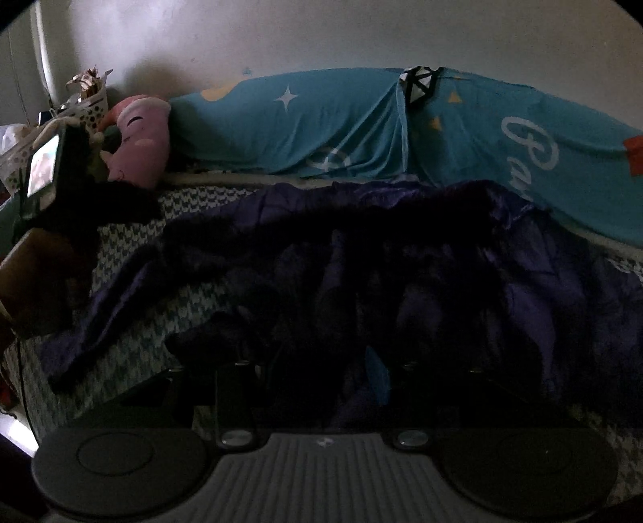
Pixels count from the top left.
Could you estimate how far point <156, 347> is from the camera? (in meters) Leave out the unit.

0.270

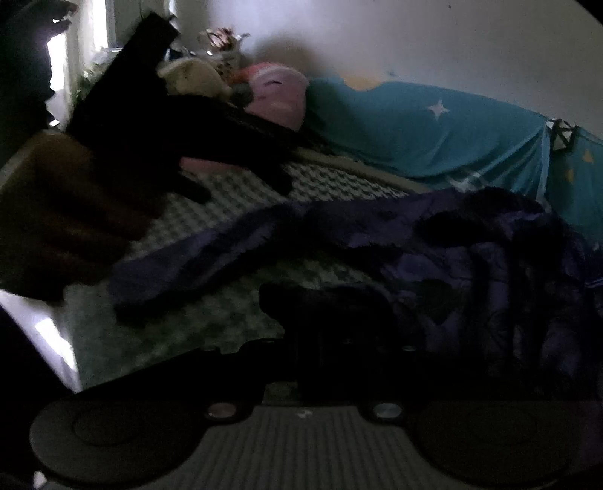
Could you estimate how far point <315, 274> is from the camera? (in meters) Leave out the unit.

0.282

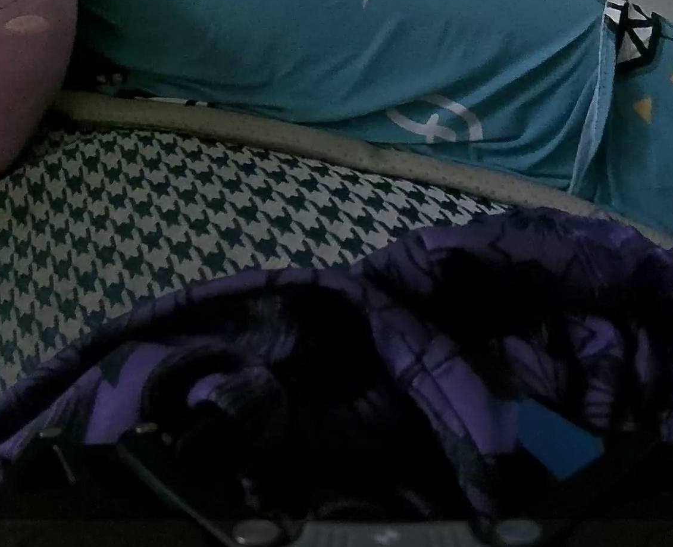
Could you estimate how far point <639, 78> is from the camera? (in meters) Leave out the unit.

0.254

